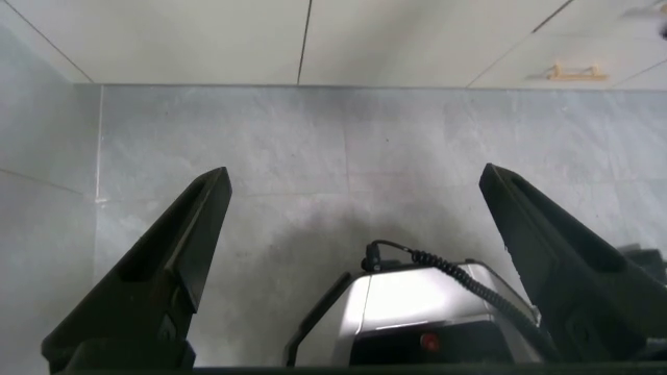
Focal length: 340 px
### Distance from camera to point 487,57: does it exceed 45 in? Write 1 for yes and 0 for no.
0

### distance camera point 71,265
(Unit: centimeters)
61.5 cm

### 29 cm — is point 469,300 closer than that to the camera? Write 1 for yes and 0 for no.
0

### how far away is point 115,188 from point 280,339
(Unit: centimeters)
47.3 cm

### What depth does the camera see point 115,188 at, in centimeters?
71.0 cm

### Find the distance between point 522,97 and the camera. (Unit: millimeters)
937 mm

